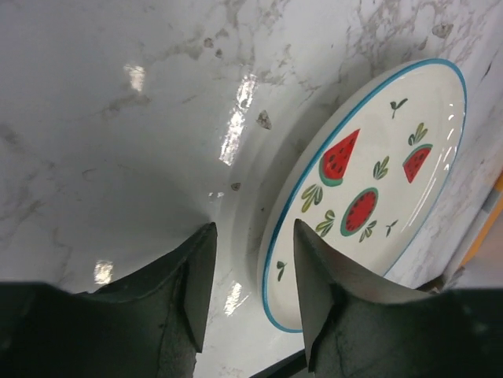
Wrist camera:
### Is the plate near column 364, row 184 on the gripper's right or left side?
right

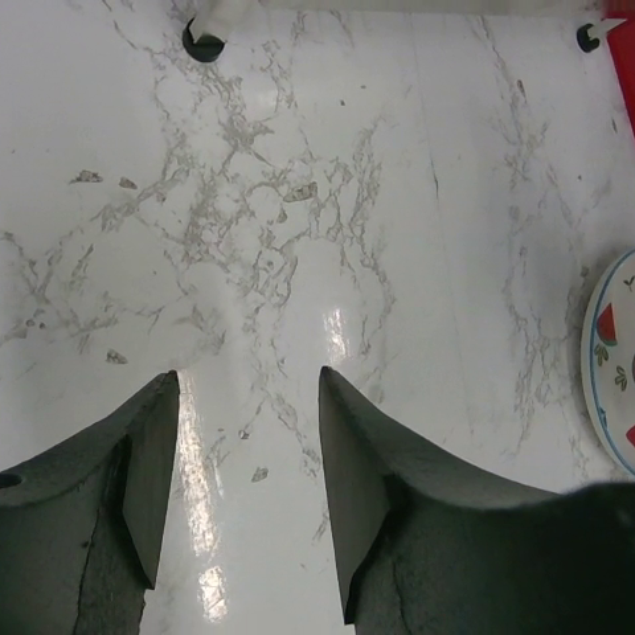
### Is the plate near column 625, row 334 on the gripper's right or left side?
right

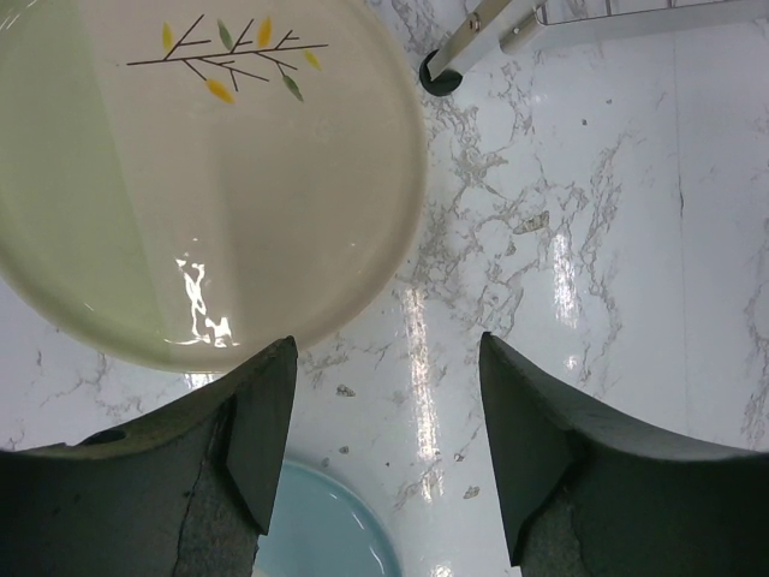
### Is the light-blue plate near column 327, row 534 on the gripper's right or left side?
left

